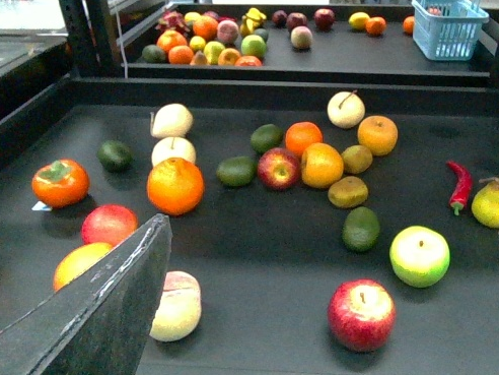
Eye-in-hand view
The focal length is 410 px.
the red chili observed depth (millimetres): 769
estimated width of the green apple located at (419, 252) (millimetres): 83
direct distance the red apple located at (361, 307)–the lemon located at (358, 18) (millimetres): 1470
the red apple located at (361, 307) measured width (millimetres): 82
